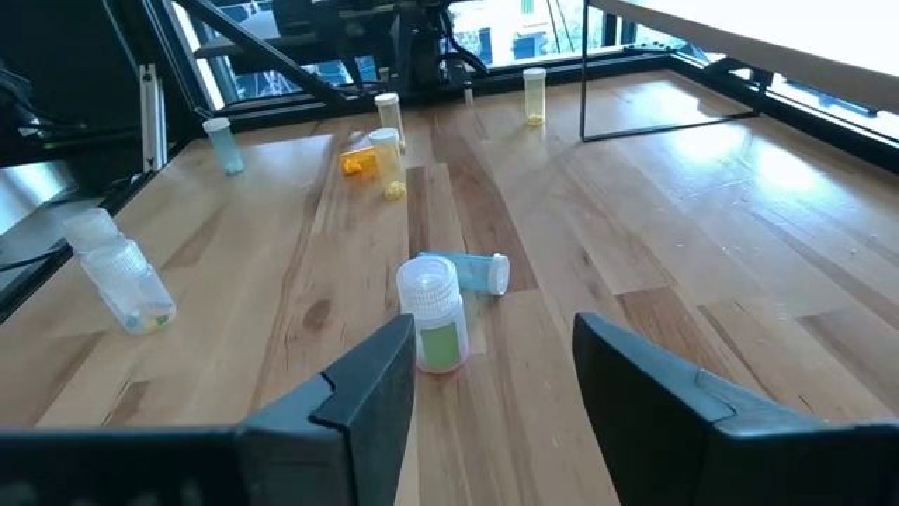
The white cap at x=89, y=229 lies ahead of the gripper tips, along the gripper axis, by 22.1 cm.
Right now, the light blue bottle at x=482, y=271 is 19.2 cm from the gripper tips.
To bring the tool in line with the white cap at x=89, y=229, nudge it left.
